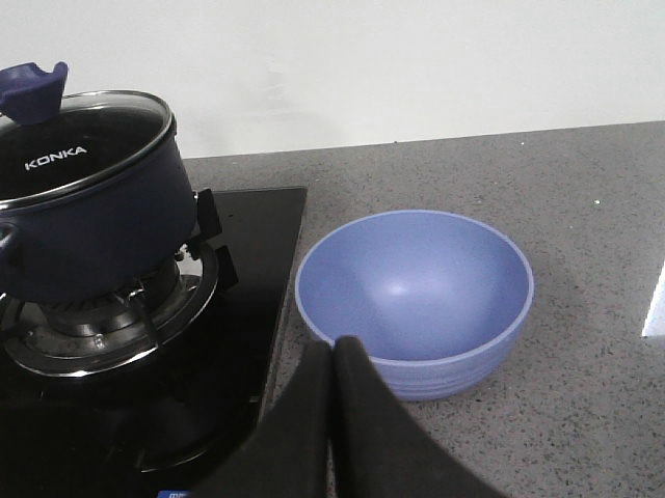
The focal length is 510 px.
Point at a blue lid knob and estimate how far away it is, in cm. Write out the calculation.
Pixel: (31, 90)
Edges: (34, 63), (34, 123)
Apparent span = 123 - 63 = 60 px
Physical span ≈ 4.2 cm
Distance = focal length * physical span / apparent span = 510 * 4.2 / 60 = 35.7 cm
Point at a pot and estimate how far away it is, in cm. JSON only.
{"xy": [98, 202], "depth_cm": 32.3}
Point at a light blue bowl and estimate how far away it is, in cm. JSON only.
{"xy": [430, 285], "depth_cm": 39.8}
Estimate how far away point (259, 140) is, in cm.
65.0
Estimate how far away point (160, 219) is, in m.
0.37
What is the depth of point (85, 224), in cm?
32.6
